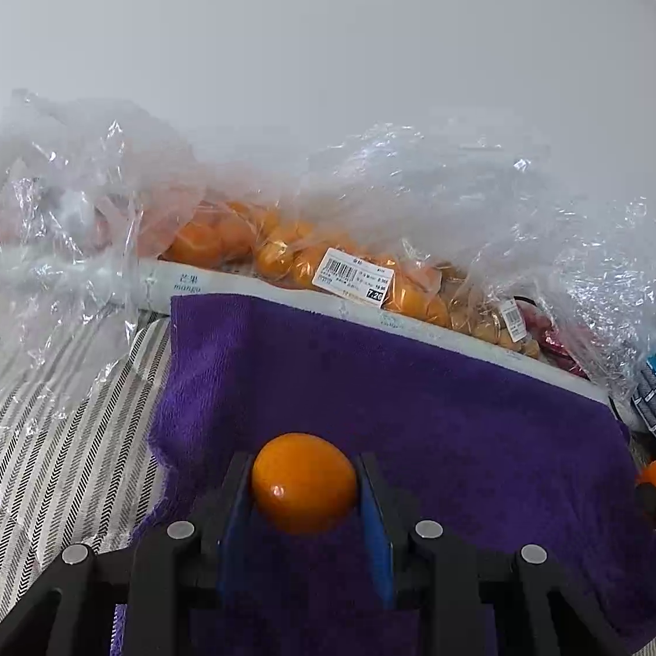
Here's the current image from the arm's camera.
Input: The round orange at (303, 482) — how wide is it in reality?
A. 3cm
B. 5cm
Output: A
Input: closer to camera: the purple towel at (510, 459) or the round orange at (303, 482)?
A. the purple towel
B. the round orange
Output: B
